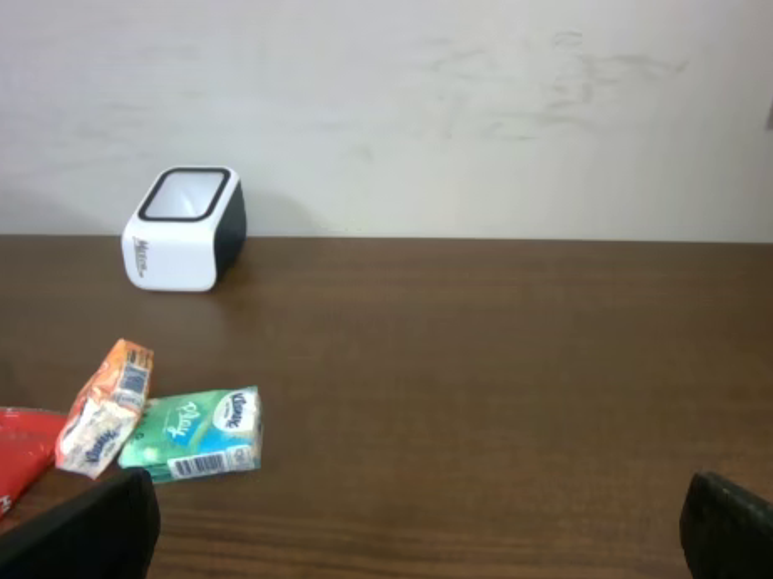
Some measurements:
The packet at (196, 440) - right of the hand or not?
nope
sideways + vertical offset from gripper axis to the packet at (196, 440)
left: 12.8 centimeters and down: 13.2 centimeters
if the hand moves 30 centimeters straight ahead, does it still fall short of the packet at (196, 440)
nope
